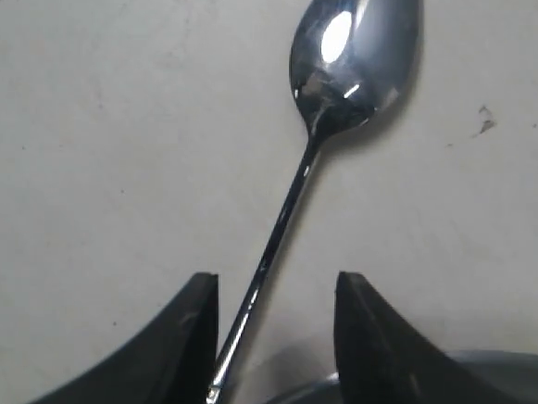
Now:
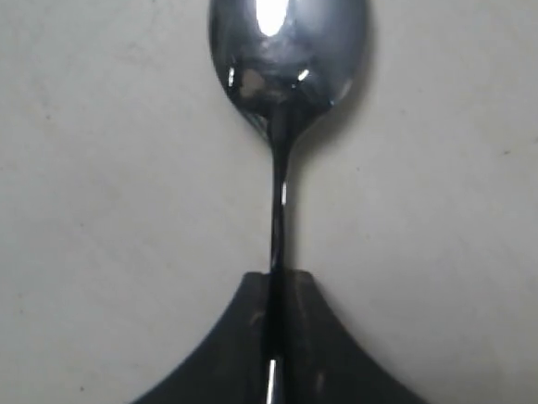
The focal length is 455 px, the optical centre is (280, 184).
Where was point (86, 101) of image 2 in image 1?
[131, 96]
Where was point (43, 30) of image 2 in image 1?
[101, 40]
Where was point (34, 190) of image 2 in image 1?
[86, 164]
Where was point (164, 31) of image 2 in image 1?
[194, 44]
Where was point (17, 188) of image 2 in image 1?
[72, 162]
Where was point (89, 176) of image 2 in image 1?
[130, 154]
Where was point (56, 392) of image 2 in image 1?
[93, 326]
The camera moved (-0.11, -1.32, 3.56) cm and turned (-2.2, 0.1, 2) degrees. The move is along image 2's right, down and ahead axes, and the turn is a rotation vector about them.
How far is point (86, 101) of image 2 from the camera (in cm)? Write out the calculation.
In image 1: (131, 96)
Lens distortion: small
Corrected for the turn = (131, 96) rotated by (2.2, -0.1, -2) degrees = (126, 83)
Shift in x = 126 - 86 = 40 px
Pixels from centre = 126 - 280 = -154 px
Depth = (focal length × move right - pixels from centre × move ahead) / shift = (455 × (-0.11) - (-154) × 3.56) / 40 = (-50.05 - (-548.24)) / 40 = 498.19 / 40 = 12.5 cm
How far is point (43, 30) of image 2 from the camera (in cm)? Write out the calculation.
In image 1: (101, 40)
Lens distortion: small
Corrected for the turn = (101, 40) rotated by (2.2, -0.1, -2) degrees = (92, 27)
Shift in x = 92 - 43 = 49 px
Pixels from centre = 92 - 280 = -188 px
Depth = (focal length × move right - pixels from centre × move ahead) / shift = (455 × (-0.11) - (-188) × 3.56) / 49 = (-50.05 - (-669.28)) / 49 = 619.23 / 49 = 12.6 cm
